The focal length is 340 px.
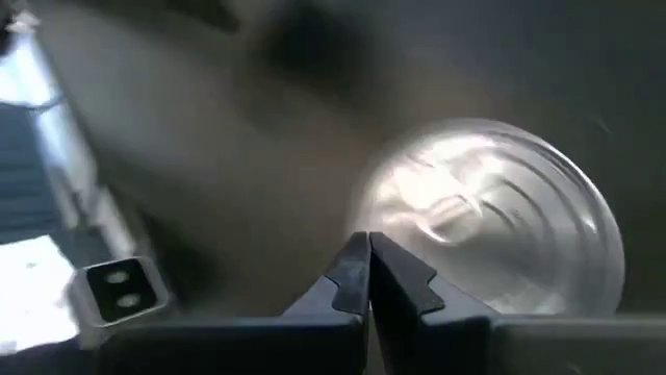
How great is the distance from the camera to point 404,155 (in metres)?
0.167

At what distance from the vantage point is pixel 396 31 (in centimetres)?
16.9

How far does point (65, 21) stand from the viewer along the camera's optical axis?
1.109ft

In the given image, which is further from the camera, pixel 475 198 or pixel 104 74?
pixel 104 74

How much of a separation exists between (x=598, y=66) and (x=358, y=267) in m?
0.128

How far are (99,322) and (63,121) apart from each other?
9.61 inches

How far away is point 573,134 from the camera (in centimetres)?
13.4

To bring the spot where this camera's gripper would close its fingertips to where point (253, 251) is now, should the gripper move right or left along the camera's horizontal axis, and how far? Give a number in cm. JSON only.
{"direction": "left", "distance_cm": 6.5}

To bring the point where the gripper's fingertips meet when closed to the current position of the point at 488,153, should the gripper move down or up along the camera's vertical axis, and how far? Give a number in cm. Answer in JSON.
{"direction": "up", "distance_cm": 3.3}

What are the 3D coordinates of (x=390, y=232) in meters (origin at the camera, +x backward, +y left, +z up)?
(-0.170, -0.026, -0.023)

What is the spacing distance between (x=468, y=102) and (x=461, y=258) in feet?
0.235

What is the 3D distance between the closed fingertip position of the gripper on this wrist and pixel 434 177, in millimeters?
66

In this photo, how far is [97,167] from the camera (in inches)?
12.10

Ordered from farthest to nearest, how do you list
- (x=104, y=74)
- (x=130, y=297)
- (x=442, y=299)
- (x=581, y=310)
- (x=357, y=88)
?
(x=104, y=74)
(x=130, y=297)
(x=357, y=88)
(x=581, y=310)
(x=442, y=299)

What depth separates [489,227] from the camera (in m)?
0.149

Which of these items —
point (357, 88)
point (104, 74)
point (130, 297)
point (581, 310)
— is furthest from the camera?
point (104, 74)

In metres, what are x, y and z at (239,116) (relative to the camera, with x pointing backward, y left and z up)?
(-0.221, 0.065, 0.047)

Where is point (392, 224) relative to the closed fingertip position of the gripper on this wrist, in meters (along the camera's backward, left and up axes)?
(-0.061, -0.017, 0.000)

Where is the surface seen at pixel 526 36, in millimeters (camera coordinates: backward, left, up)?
(-142, -80, 64)

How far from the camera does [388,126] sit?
0.172 metres

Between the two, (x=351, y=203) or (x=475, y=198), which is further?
(x=351, y=203)

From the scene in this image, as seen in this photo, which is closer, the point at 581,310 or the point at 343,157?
the point at 581,310

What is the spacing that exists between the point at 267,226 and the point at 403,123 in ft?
0.339

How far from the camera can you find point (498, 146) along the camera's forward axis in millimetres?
147

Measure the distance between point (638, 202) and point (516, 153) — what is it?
0.045 meters

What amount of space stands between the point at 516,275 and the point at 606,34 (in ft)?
0.333

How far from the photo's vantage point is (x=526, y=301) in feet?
0.465
